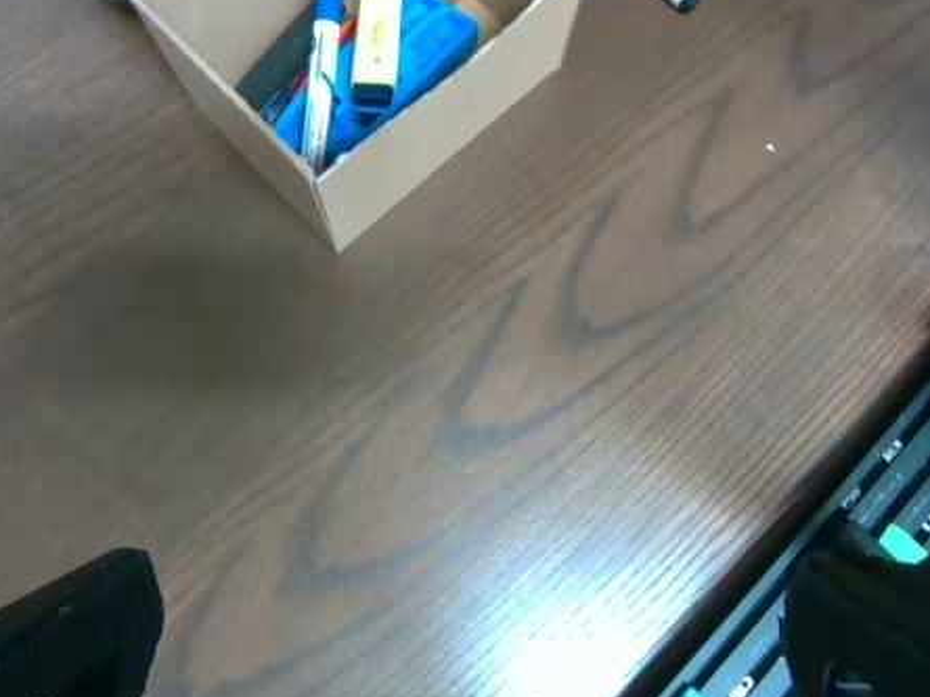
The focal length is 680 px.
To be in the horizontal centre of the wrist-camera image, the marker near column 323, row 61 would need to be nudged to the right.
The correct sideways move for the gripper to line up with the box near column 216, row 13 is to the left.
